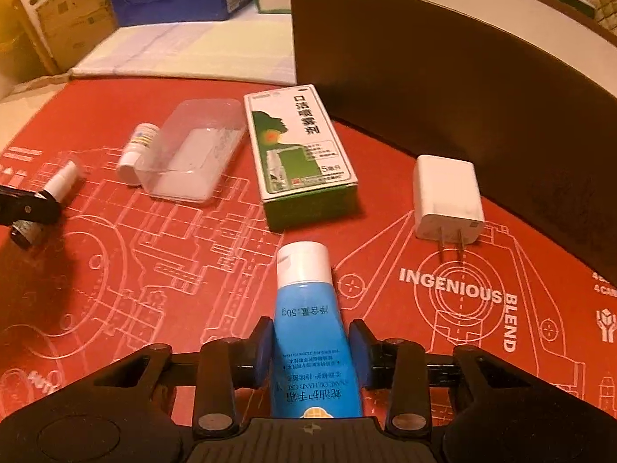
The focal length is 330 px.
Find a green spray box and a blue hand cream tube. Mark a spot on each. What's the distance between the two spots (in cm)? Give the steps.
Green spray box: at (301, 153), depth ≈ 19.7 cm
Blue hand cream tube: at (307, 317), depth ≈ 13.1 cm
Difference in the image plane ≈ 8.6 cm
Depth difference = 19.7 − 13.1 = 6.6 cm
Total distance = √(difference in the image plane² + depth difference²) = √(8.6² + 6.6²) = 10.8 cm
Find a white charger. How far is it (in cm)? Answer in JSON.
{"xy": [447, 197], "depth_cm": 18.5}
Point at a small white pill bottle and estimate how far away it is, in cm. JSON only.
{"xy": [137, 153], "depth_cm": 21.3}
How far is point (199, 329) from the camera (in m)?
0.173
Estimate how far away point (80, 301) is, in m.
0.180
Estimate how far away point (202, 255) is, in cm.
19.7
